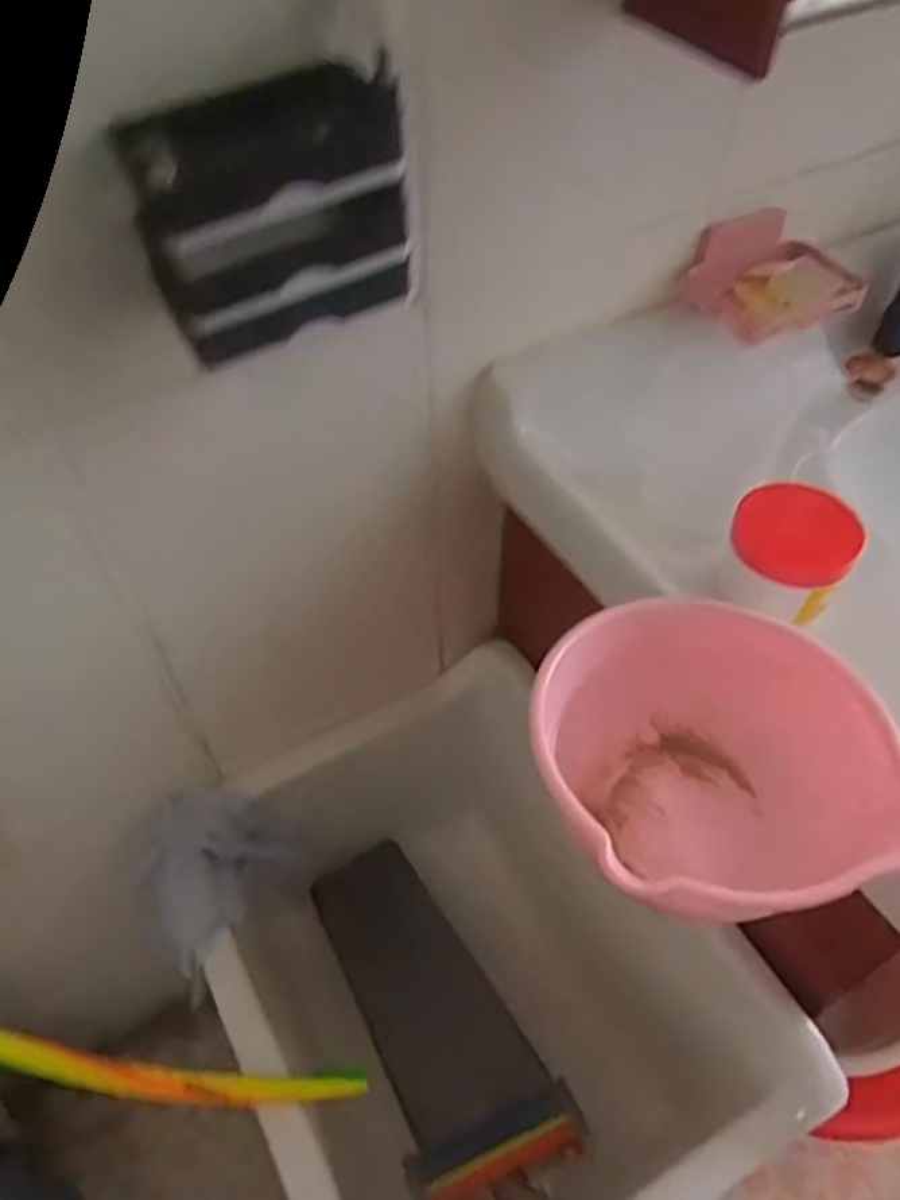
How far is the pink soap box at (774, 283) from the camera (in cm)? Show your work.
Edges: (708, 225), (819, 322)
True size ≈ 11.3 cm
Size in the image = √((819 − 708)² + (322 − 225)²) = 147 px
Focal length ≈ 840 px
Depth = focal length × true size ÷ size in the image = 840 × 11.3 ÷ 147 = 64.6 cm
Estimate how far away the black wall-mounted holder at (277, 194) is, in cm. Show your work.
Edges: (142, 248), (405, 165)
True size ≈ 13.8 cm
Size in the image = √((405 − 142)² + (248 − 165)²) = 276 px
Depth = focal length × true size ÷ size in the image = 840 × 13.8 ÷ 276 = 42.0 cm
